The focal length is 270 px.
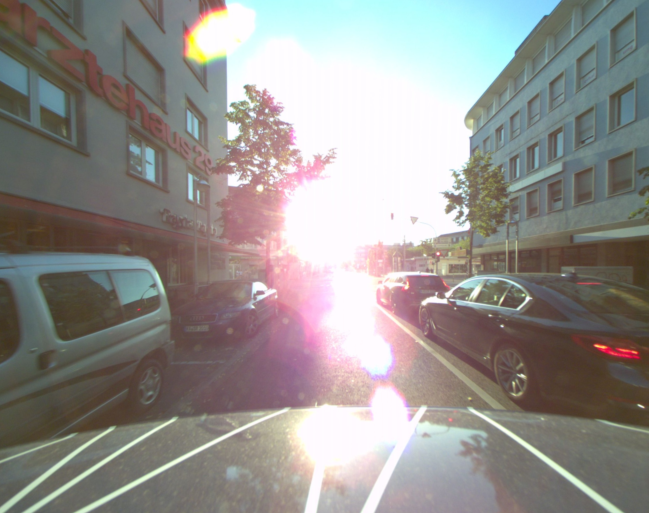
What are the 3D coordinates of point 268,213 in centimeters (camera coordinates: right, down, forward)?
(-259, -192, 1251)

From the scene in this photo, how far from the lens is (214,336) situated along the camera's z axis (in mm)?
5357

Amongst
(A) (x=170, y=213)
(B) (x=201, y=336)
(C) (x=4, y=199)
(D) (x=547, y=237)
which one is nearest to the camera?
(B) (x=201, y=336)

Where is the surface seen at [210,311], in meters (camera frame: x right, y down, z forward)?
(-2.52, 1.22, 5.90)

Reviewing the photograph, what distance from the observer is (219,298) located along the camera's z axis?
26.3 ft

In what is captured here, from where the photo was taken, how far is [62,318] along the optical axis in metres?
2.19

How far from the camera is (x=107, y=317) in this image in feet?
8.68

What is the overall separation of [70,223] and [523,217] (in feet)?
75.5

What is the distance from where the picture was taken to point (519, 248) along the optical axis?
16.0 m

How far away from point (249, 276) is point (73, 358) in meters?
37.9

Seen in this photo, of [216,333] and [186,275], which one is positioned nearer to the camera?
[216,333]

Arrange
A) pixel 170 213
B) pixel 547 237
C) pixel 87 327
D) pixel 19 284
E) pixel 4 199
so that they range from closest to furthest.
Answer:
1. pixel 19 284
2. pixel 87 327
3. pixel 4 199
4. pixel 170 213
5. pixel 547 237

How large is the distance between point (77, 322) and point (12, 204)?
5713 millimetres

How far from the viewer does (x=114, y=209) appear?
8.33 m

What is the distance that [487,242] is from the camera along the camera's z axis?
22.5 m

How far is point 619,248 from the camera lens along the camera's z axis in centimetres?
1242

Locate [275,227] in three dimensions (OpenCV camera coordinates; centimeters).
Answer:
(-247, -141, 1364)

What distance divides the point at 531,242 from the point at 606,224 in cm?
498

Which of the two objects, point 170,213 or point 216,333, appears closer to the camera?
point 216,333

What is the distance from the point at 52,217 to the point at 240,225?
6403 millimetres

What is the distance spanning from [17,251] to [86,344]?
5825 mm

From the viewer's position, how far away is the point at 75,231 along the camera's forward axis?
16.5 feet
